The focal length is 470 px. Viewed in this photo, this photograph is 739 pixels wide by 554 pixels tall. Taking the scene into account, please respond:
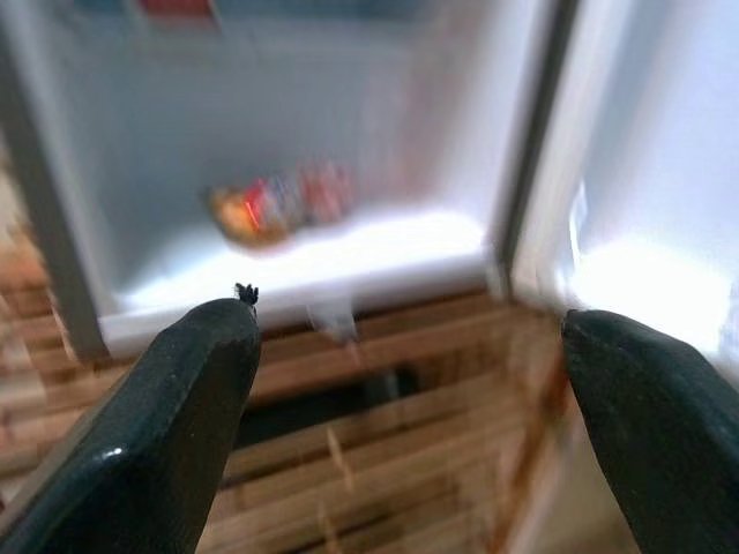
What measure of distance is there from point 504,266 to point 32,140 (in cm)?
40.9

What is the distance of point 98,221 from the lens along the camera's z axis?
32.1 centimetres

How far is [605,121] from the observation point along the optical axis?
35.7 cm

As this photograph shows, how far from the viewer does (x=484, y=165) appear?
487 mm

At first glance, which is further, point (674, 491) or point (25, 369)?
point (25, 369)

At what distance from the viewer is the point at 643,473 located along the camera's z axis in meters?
0.072

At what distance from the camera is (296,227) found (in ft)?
1.570

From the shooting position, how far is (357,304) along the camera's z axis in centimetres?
45.8

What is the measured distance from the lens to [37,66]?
10.98 inches

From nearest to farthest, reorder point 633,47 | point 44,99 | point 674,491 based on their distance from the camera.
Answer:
point 674,491
point 44,99
point 633,47

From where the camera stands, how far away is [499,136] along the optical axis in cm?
46.5

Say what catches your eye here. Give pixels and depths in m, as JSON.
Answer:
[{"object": "snack bag", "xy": [277, 201], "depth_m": 0.451}]

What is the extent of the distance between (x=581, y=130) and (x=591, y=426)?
346mm

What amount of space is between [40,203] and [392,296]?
303 millimetres

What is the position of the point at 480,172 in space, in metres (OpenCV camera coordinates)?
(0.112, -0.110, 0.493)

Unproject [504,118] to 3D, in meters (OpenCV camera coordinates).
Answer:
(0.127, -0.155, 0.457)

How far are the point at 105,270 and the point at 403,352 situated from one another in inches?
10.06

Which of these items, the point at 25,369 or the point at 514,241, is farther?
the point at 514,241
